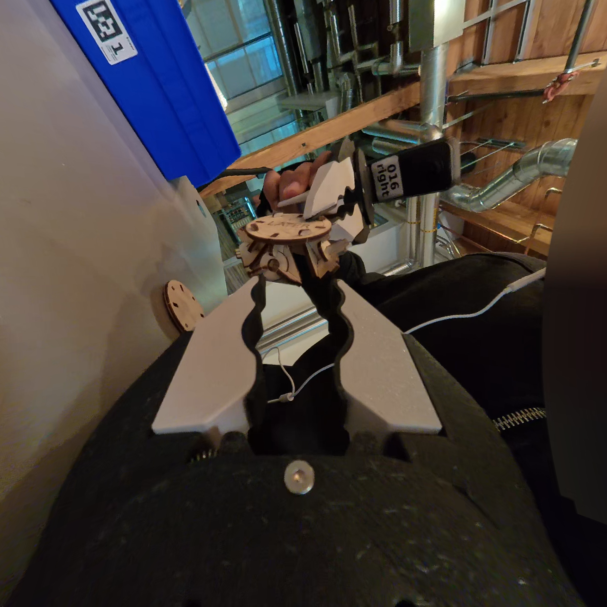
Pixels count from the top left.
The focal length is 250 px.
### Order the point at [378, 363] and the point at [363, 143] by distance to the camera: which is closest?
The point at [378, 363].

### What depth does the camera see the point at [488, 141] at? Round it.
About 265 cm.

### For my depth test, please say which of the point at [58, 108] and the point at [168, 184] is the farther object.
The point at [168, 184].

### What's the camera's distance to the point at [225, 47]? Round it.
About 491 cm.

